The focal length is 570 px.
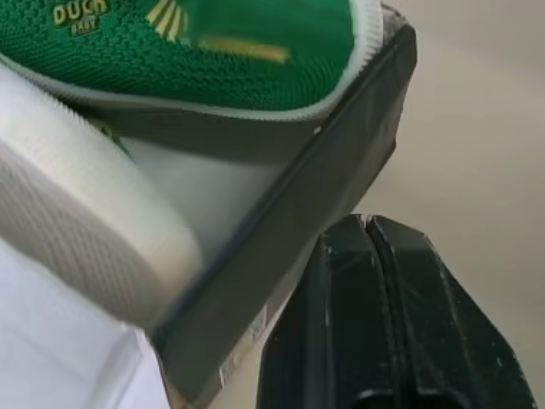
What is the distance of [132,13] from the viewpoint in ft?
0.495

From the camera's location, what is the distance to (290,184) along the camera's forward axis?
0.431 ft

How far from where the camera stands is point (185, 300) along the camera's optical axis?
0.340ft

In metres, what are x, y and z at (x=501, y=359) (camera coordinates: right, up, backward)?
(0.026, -0.018, -0.062)

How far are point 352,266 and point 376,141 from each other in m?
0.107

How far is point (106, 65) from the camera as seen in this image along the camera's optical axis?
0.156 m

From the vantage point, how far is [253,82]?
0.506 feet

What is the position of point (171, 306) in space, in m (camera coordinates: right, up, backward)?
(-0.018, -0.018, -0.103)

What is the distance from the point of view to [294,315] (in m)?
0.071

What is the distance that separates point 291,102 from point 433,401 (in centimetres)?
10.8

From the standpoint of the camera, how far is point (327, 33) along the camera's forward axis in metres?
0.155

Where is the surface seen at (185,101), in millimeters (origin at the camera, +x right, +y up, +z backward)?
(-24, 29, -160)

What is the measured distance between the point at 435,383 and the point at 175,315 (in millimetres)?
54

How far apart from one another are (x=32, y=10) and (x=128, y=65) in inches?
1.16

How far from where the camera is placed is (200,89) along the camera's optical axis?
15.6cm

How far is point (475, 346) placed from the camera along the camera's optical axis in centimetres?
6.3
